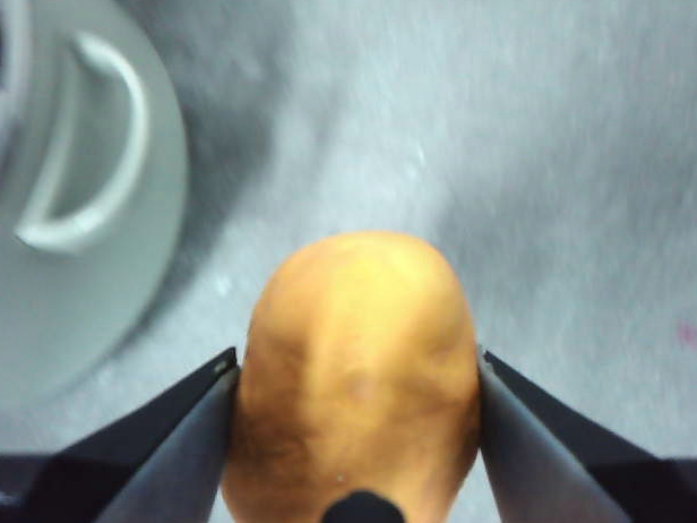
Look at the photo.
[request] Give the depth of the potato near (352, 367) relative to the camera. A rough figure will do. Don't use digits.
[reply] four inches
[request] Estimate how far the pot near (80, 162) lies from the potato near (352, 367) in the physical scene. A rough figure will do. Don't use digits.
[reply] six inches
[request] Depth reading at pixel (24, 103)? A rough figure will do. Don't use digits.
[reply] six inches
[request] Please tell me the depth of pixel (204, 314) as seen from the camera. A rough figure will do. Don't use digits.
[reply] eleven inches
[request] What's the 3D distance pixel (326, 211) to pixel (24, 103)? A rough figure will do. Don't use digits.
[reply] six inches
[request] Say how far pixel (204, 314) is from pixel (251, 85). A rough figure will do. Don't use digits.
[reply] five inches
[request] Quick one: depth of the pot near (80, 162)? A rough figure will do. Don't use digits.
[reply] seven inches
